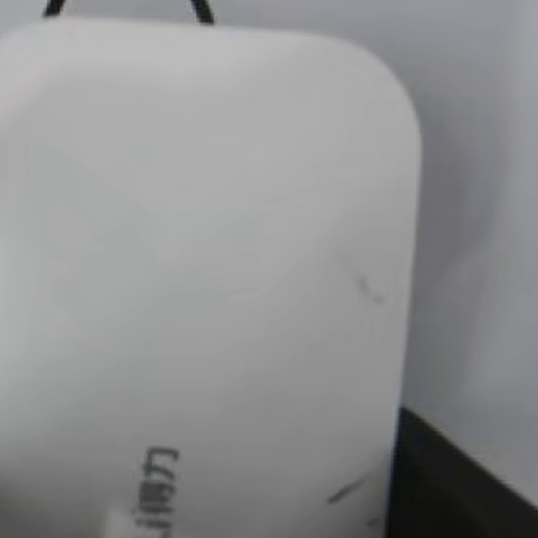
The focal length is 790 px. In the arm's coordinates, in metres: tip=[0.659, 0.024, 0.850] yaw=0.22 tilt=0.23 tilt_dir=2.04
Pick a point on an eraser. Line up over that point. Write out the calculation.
Eraser: pixel (174, 342)
Where the gripper would land: (153, 461)
Gap right in the picture: about 0.003 m
Gap up in the picture: about 0.023 m
Picture right, in the arm's axes = (cos(yaw), sin(yaw)) = (cos(0.22), sin(0.22)) = (0.976, 0.218)
Picture up, in the arm's axes = (-sin(yaw), cos(yaw)) = (-0.218, 0.976)
Move = gap right * picture right + gap up * picture up = 0.003 * (0.976, 0.218) + 0.023 * (-0.218, 0.976) = (-0.002, 0.023) m
Goal = tip + move = (0.659, 0.024) + (-0.002, 0.023) = (0.657, 0.047) m
Length of the move = sqrt((-0.002)^2 + 0.023^2) = 0.023 m
Lined up before the move (within 0.02 m)? 0.023 >= 0.02, so no
